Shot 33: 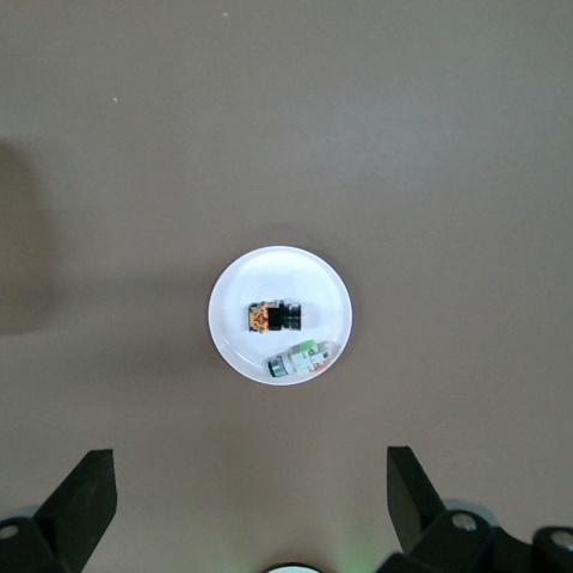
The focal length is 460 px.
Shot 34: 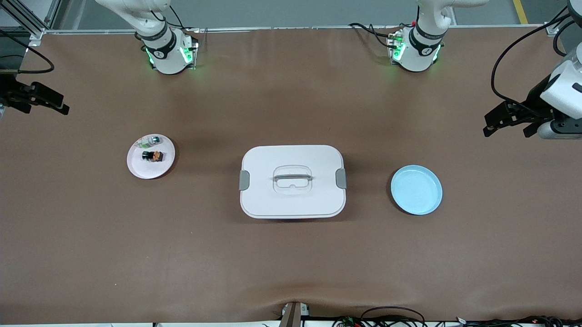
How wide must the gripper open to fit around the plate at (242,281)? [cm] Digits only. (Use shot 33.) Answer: 18.3
